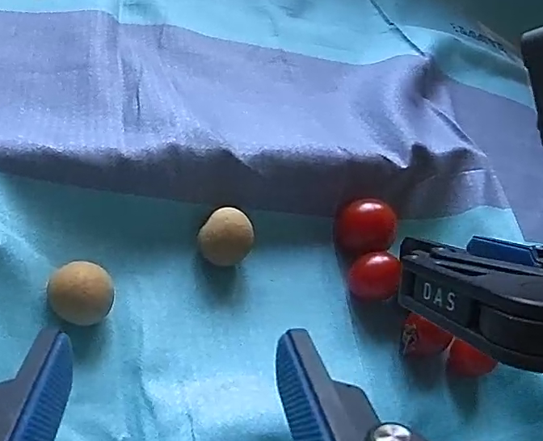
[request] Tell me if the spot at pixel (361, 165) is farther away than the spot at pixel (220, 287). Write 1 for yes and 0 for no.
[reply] 1
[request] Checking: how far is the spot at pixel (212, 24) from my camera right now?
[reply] 335 millimetres
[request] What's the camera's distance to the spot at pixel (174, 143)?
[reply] 224 millimetres
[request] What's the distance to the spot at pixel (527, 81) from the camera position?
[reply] 486 millimetres
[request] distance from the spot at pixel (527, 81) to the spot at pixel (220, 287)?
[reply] 446 millimetres
